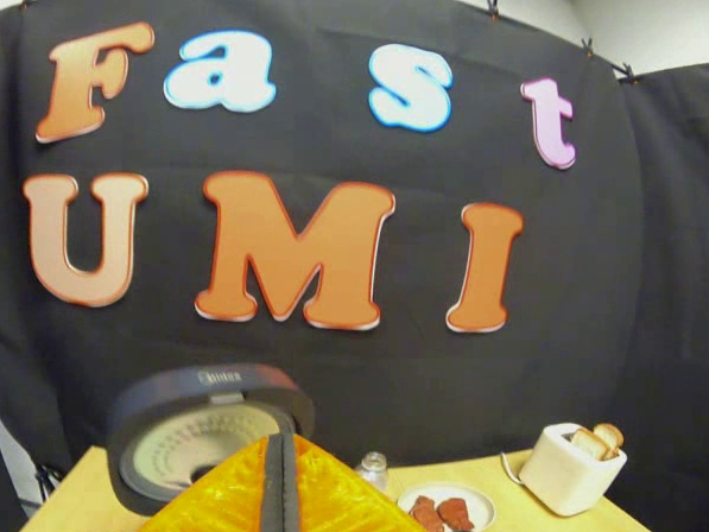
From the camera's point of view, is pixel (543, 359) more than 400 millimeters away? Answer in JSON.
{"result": true}

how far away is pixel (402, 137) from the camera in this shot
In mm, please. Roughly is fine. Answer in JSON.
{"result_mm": 741}

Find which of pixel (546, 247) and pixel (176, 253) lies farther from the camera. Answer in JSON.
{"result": "pixel (546, 247)"}

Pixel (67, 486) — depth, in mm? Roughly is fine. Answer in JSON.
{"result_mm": 466}

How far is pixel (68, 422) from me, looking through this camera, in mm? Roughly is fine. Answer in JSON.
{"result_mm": 730}

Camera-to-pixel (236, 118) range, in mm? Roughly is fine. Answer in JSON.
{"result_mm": 666}

